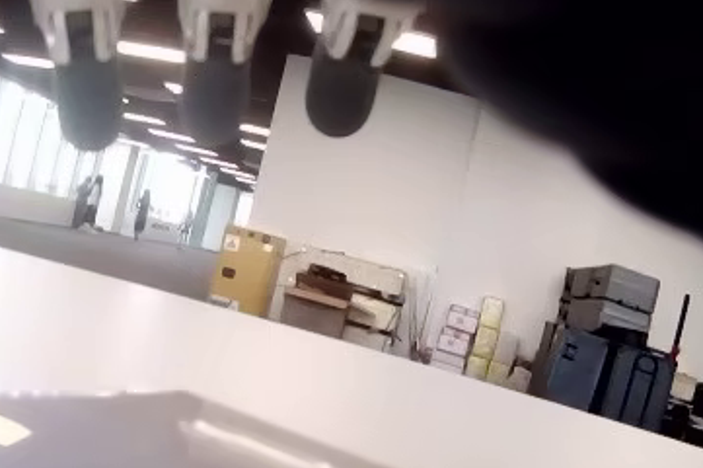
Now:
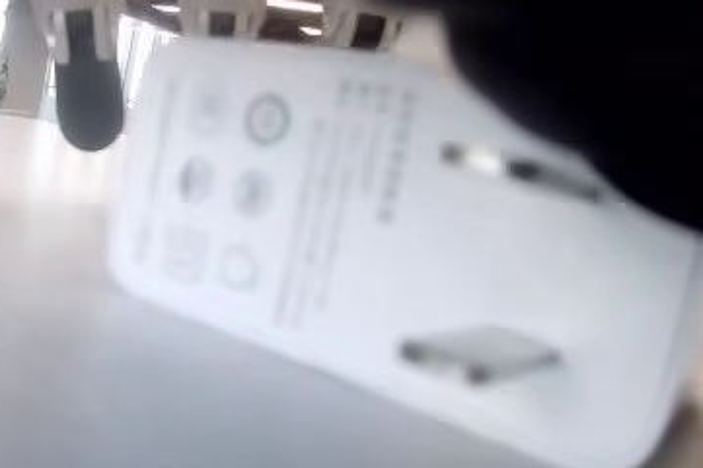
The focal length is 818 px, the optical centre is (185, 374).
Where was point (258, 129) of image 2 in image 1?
out of view
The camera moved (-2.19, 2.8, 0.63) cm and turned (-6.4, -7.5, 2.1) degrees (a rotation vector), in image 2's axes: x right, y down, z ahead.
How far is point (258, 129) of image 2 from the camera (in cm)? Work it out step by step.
Match in image 1: out of view, so can't triangulate
Depth by eye ≈ 7.0 cm
